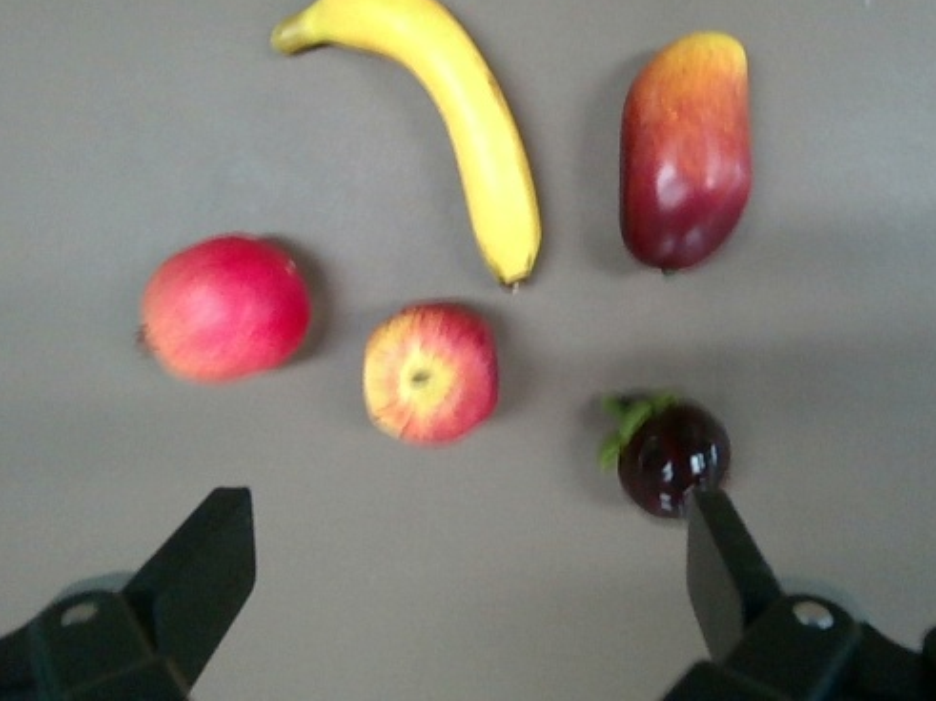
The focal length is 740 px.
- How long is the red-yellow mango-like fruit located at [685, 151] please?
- Roughly 11.4 centimeters at its longest.
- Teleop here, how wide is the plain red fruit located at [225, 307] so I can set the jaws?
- Something like 8.1 centimeters.
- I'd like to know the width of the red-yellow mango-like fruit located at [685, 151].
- Around 6.3 centimeters, I'd say.
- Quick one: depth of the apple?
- About 35.4 centimeters.
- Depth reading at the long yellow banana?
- Roughly 37.5 centimeters from the viewpoint.
